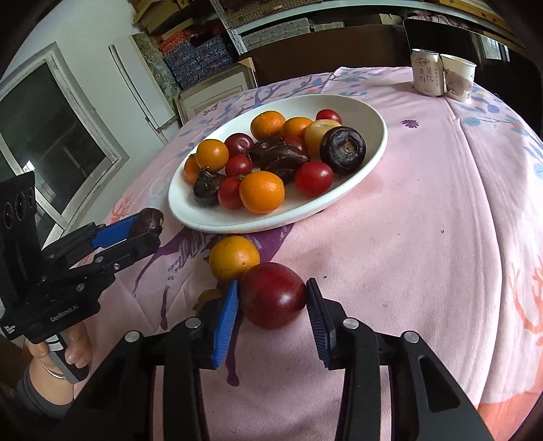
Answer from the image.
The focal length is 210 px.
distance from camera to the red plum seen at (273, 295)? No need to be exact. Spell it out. One hundred five millimetres.
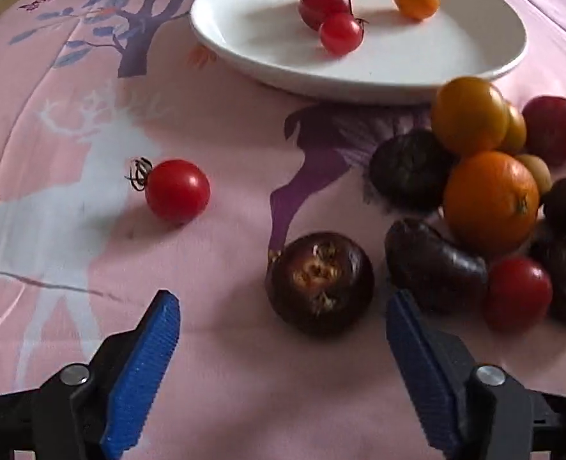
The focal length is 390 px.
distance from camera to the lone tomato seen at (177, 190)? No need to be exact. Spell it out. One hundred seventy millimetres.
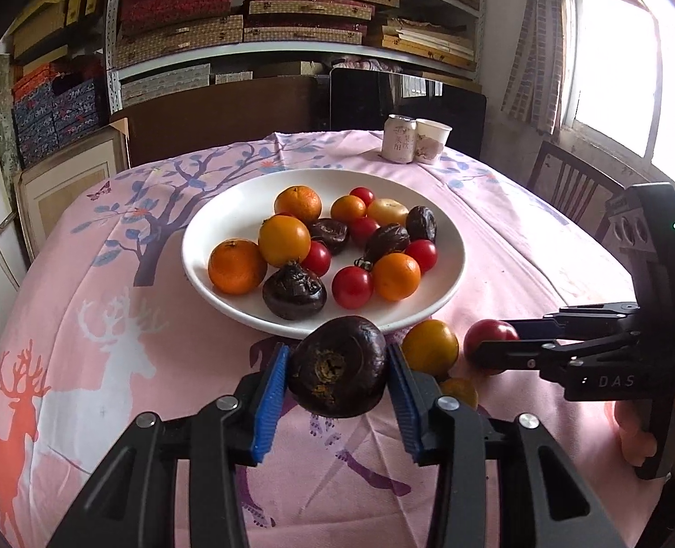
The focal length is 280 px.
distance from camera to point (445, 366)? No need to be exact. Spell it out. One hundred fifty-six millimetres.
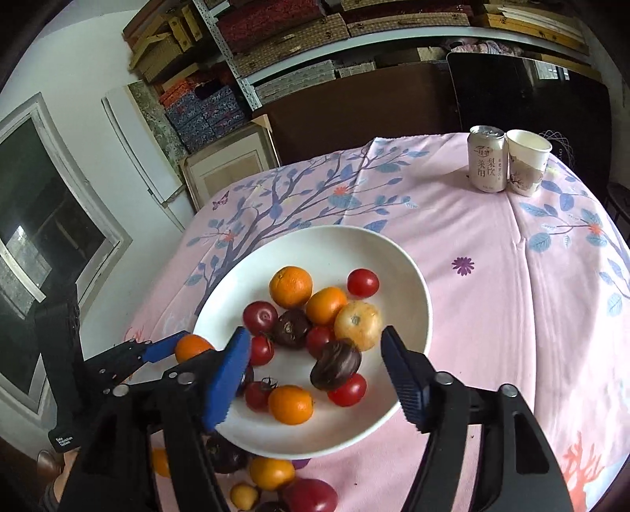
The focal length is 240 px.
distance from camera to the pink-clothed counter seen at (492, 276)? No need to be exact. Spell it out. Two hundred five millimetres.
